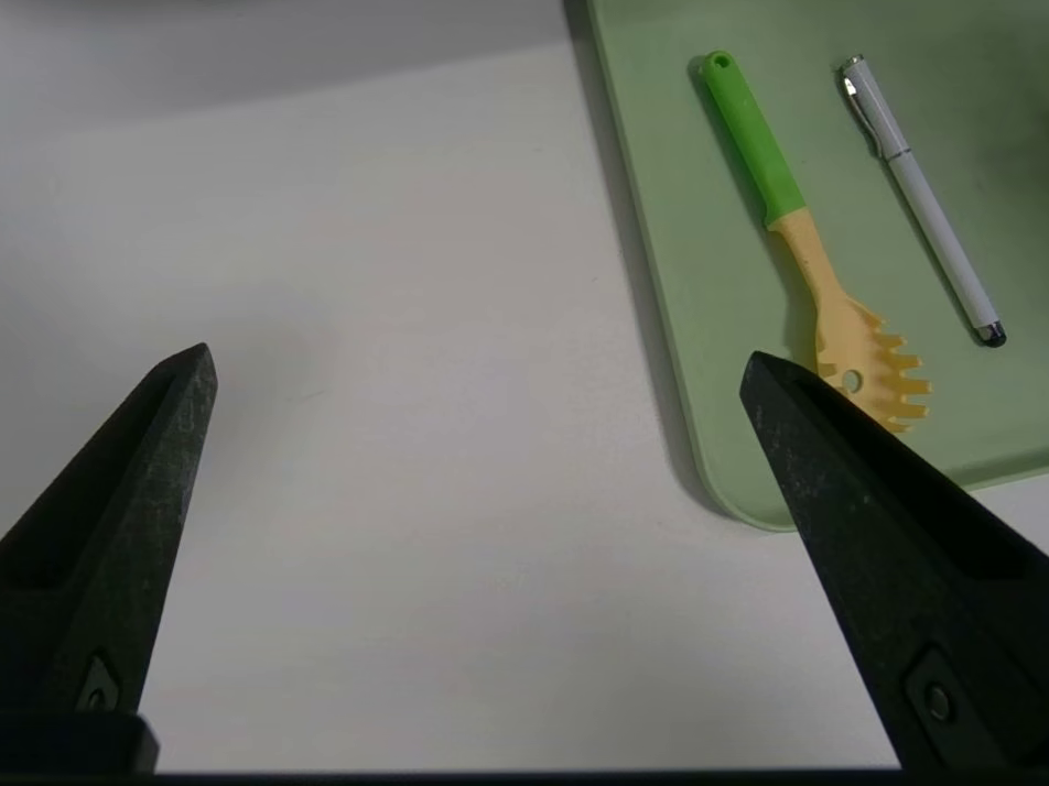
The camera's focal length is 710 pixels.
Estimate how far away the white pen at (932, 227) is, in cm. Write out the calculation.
Physical size: about 13.8 cm
Opposite edges: (846, 61), (995, 347)
Apparent size = sqrt((995 - 846)^2 + (347 - 61)^2) = 322 px
Depth = focal length * physical size / apparent size = 710 * 13.8 / 322 = 30.4 cm
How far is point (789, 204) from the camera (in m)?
0.292
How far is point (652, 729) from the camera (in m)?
0.285
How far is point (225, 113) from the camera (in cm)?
30.0
